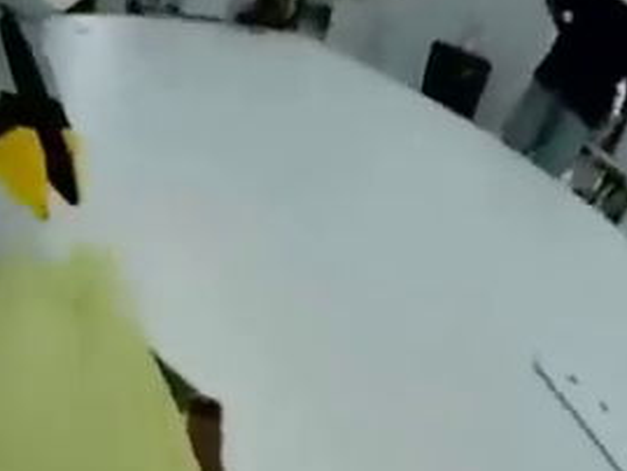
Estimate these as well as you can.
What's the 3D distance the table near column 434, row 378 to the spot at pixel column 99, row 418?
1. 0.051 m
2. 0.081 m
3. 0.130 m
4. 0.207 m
4. 0.207 m
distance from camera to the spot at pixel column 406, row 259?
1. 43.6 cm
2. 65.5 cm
1. 43.6 cm
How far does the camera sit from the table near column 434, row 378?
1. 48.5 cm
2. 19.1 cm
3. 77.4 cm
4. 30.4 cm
4. 30.4 cm
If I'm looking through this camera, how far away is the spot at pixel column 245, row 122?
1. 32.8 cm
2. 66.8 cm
2. 66.8 cm
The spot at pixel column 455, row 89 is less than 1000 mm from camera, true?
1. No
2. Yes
1. No
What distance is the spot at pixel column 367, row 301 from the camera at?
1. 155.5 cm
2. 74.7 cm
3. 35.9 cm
3. 35.9 cm
